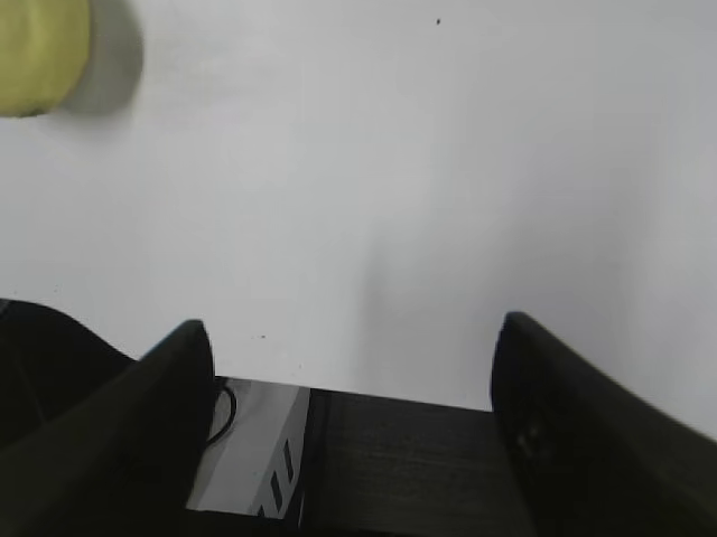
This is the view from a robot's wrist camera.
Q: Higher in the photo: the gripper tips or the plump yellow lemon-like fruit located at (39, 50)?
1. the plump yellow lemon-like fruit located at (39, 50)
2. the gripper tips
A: 1
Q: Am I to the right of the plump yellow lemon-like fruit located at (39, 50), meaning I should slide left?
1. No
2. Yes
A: 2
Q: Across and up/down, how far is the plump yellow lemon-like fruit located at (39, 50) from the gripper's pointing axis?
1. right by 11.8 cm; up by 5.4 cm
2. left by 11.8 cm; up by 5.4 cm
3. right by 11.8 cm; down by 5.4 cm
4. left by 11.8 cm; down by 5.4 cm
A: 2
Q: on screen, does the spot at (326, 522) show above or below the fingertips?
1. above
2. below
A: 2
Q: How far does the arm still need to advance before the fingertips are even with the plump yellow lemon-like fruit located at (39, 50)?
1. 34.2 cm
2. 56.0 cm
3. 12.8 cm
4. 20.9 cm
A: 3
